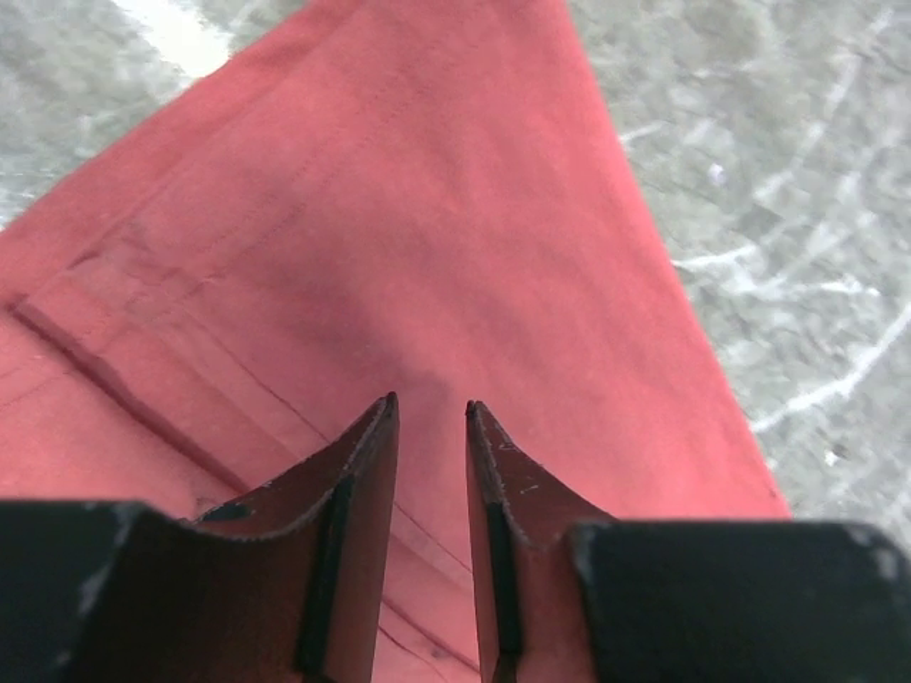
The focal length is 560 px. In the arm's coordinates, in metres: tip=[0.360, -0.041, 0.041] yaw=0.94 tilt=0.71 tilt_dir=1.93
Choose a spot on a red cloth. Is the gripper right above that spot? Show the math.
Red cloth: pixel (393, 202)
Spot straight below the gripper: (396, 376)
Gap right in the picture: about -0.001 m
Gap up in the picture: about 0.052 m
Picture right, in the arm's axes = (cos(yaw), sin(yaw)) = (cos(0.94), sin(0.94)) = (0.590, 0.808)
Picture up, in the arm's axes = (-sin(yaw), cos(yaw)) = (-0.808, 0.590)
Move = gap right * picture right + gap up * picture up = -0.001 * (0.590, 0.808) + 0.052 * (-0.808, 0.590) = (-0.043, 0.030) m
New position = tip + move = (0.360, -0.041) + (-0.043, 0.030) = (0.317, -0.011) m
Length of the move = sqrt((-0.043)^2 + 0.030^2) = 0.052 m
Lined up (within 0.02 m)? 0.052 >= 0.02, so no
